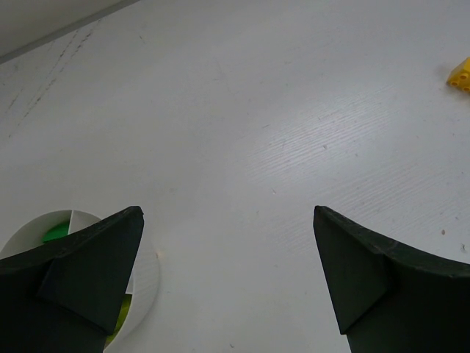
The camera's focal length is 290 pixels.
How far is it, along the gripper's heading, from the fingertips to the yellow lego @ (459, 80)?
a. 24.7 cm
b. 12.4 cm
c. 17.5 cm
a
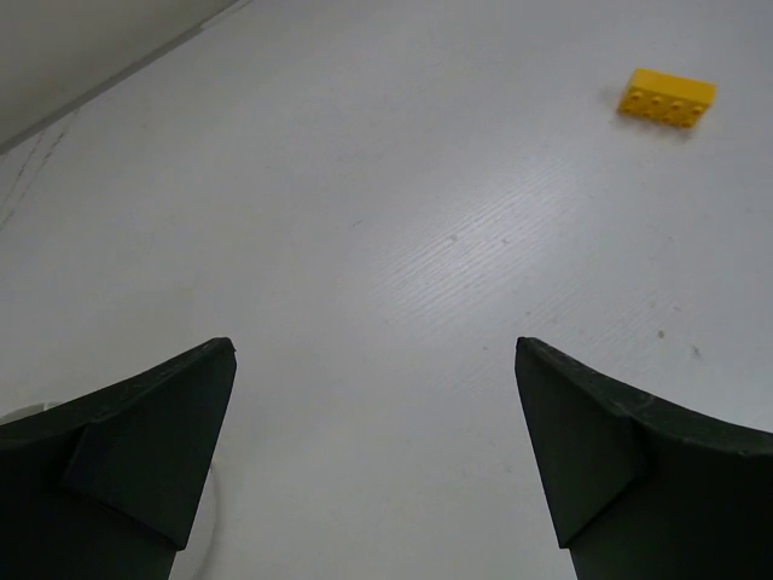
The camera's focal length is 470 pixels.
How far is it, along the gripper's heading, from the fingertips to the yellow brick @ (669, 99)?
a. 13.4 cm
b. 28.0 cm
b
